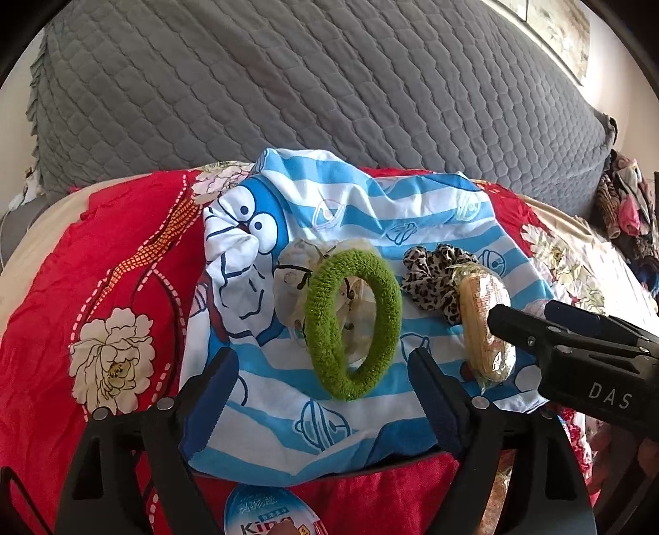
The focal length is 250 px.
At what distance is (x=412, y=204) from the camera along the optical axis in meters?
0.224

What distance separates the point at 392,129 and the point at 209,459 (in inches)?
21.33

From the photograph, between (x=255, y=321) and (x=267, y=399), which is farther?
(x=255, y=321)

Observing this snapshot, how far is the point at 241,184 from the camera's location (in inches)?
7.60

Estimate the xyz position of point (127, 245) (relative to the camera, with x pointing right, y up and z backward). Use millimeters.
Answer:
(-205, 38, -202)

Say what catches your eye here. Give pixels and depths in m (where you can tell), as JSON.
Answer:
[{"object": "leopard-print scrunchie", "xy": [437, 280], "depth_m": 0.182}, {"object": "green fuzzy hair ring", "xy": [354, 325]}, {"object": "red flowered bedspread", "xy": [103, 288]}, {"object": "grey quilted cover", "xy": [309, 82], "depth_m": 0.341}, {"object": "blue-and-white striped cartoon cloth", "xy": [371, 206], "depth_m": 0.228}, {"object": "blue-and-white Kinder egg pack", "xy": [268, 515]}]

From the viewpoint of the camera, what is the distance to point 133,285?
0.177 metres

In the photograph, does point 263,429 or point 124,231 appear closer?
point 263,429

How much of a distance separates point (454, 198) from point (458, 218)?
2.4cm

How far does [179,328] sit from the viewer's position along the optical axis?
16.5 centimetres

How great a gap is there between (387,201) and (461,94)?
44.0cm

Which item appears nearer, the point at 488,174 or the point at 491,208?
the point at 491,208

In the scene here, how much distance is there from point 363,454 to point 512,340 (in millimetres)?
98

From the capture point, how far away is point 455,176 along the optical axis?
22.2cm

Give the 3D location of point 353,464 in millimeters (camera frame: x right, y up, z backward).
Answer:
(13, -87, -98)

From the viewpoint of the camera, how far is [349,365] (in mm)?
156

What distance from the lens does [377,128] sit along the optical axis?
0.419m

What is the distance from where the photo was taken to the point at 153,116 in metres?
0.304
